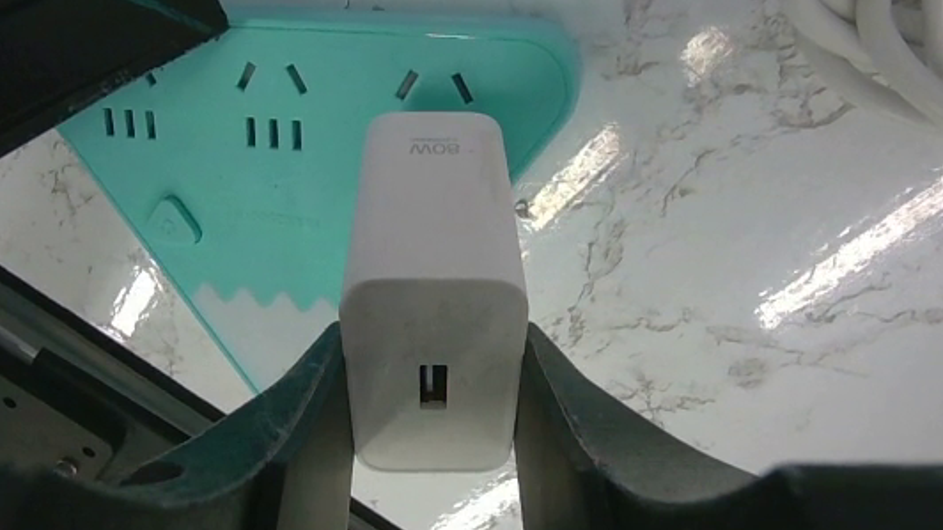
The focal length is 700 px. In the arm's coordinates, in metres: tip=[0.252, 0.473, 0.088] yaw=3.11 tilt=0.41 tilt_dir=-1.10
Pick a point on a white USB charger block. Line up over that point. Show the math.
White USB charger block: at (433, 303)
Spot straight below the gripper: (434, 335)
Offset right in the picture ≈ 0.005 m
Offset up in the picture ≈ 0.024 m
Picture right, in the arm's axes = (cos(yaw), sin(yaw)) = (cos(3.11), sin(3.11)) = (-1.000, 0.032)
Picture up, in the arm's axes = (-sin(yaw), cos(yaw)) = (-0.032, -1.000)
Move = offset right * picture right + offset up * picture up = 0.005 * (-1.000, 0.032) + 0.024 * (-0.032, -1.000) = (-0.006, -0.024) m
New position = tip + move = (0.252, 0.473) + (-0.006, -0.024) = (0.246, 0.449) m
Distance to move = sqrt((-0.006)^2 + (-0.024)^2) = 0.025 m
Lined up already (within 0.02 m)? 0.025 >= 0.02, so no
